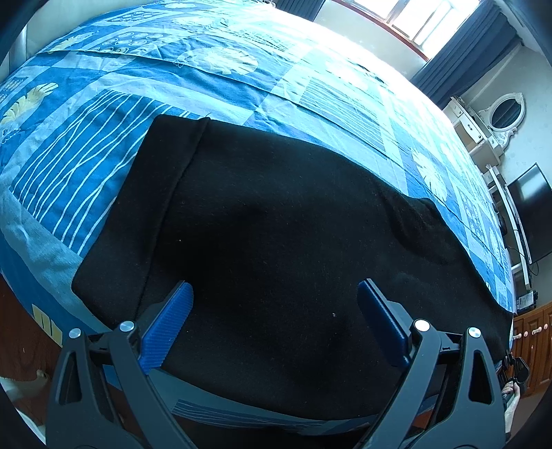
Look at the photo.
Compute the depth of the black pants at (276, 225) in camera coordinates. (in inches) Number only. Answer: 4.7
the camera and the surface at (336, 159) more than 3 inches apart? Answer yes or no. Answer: Yes
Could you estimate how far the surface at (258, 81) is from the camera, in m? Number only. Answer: 0.240
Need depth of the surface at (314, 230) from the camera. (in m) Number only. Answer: 0.128
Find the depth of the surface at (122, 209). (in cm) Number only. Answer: 10.3
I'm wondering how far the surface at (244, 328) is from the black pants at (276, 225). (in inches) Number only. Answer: 2.3
